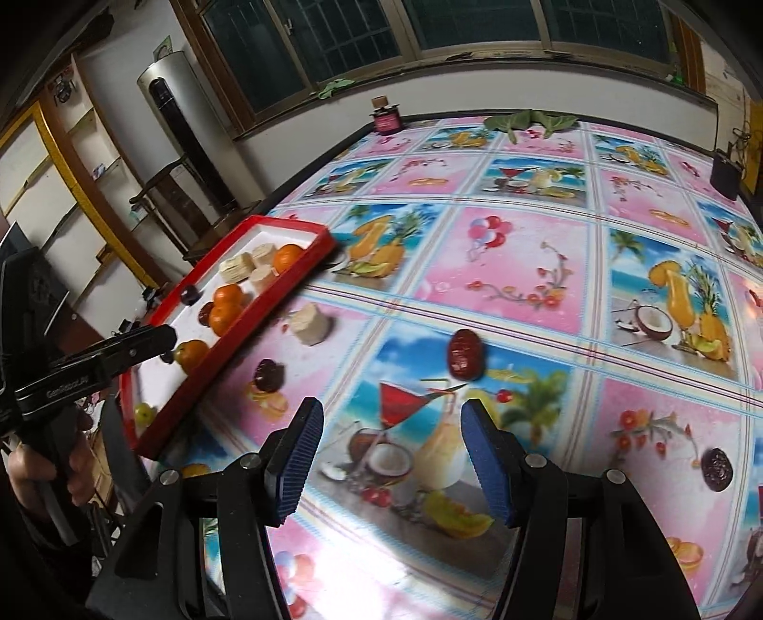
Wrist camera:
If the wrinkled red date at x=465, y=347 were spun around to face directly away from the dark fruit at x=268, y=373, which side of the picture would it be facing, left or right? right
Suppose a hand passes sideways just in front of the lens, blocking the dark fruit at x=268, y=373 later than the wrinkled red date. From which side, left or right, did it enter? right
